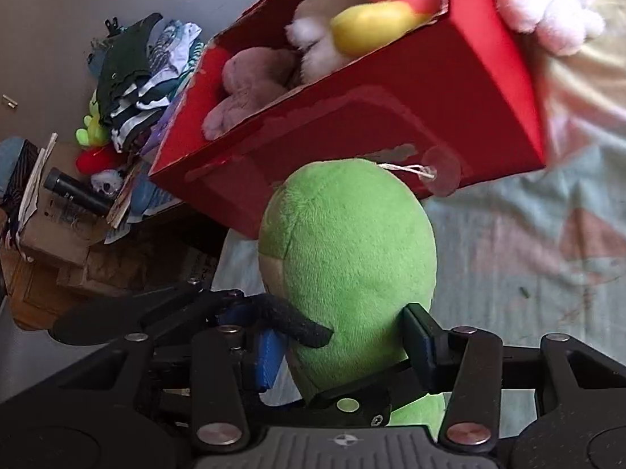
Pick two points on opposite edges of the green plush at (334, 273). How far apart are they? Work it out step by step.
Physical span ≈ 6.1 cm
Edge pixels: (272, 293), (434, 242)
Span in the image = √((434 - 272)² + (293 - 242)²) = 170 px
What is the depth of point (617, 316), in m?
0.182
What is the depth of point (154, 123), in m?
0.806
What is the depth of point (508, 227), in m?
0.250
